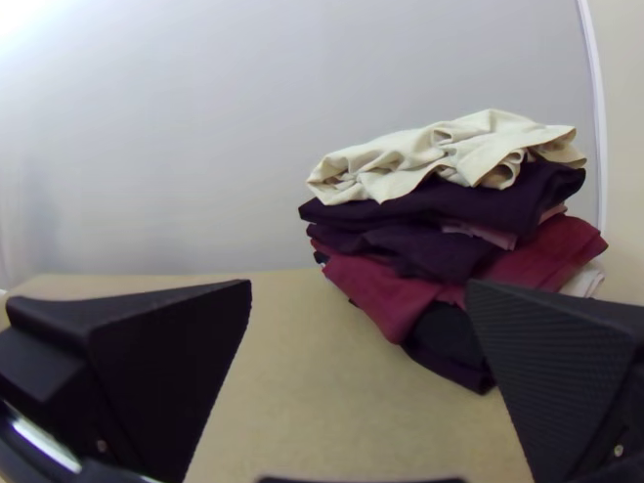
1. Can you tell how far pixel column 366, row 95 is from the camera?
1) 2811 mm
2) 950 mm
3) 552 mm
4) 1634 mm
3
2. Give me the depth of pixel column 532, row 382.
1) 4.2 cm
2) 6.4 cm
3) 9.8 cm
2
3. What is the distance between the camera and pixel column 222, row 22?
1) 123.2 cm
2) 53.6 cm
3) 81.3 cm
2
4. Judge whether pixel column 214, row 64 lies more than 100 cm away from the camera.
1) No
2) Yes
1
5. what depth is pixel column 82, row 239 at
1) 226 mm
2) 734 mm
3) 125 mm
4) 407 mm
2
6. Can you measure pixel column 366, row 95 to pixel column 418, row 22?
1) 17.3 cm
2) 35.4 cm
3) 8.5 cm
1
